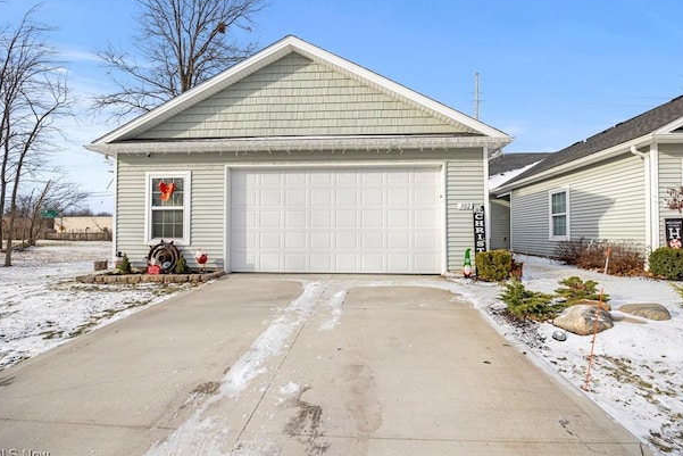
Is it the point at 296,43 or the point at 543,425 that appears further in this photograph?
the point at 296,43

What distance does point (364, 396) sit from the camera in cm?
282

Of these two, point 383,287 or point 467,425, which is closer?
point 467,425

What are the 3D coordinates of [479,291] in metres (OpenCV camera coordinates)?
(2.50, 1.15, 6.33)

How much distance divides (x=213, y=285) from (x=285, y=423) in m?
5.13

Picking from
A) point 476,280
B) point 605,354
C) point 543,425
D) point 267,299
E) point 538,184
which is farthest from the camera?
point 538,184

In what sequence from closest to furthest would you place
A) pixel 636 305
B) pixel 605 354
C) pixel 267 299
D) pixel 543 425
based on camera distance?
pixel 543 425
pixel 605 354
pixel 636 305
pixel 267 299

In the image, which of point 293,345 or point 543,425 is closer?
point 543,425

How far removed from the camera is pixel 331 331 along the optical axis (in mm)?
4333

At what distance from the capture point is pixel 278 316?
16.3ft

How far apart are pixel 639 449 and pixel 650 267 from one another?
7.46 metres

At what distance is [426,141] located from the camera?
25.5 feet

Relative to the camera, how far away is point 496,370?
3272 millimetres

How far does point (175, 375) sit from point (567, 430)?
319 centimetres

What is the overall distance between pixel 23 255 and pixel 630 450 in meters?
19.9

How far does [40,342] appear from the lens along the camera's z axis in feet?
13.7

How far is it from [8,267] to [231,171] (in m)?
8.48

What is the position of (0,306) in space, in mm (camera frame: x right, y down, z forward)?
(-5406, 1241, 5708)

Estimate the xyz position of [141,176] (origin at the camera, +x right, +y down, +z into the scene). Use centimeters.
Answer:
(-487, -125, 867)

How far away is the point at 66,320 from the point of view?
16.4 feet

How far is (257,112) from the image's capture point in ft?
28.8

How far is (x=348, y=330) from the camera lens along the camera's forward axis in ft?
14.3

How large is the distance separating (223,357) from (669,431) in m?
3.67
